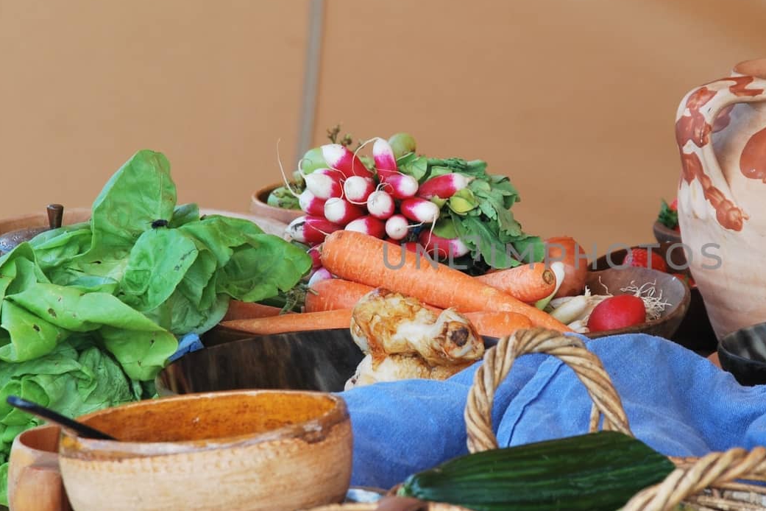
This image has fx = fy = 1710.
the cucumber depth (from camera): 0.94 m.
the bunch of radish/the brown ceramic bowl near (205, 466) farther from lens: The bunch of radish.
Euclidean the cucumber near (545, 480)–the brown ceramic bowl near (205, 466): 0.18 m.
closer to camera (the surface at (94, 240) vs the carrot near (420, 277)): The surface at (94, 240).
